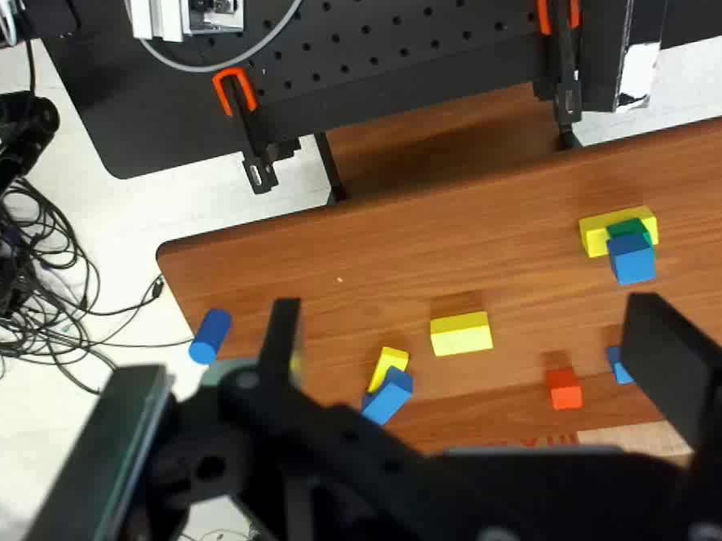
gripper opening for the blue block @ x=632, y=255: 35 mm
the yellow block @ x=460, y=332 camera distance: 613 mm
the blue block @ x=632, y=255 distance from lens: 503 mm
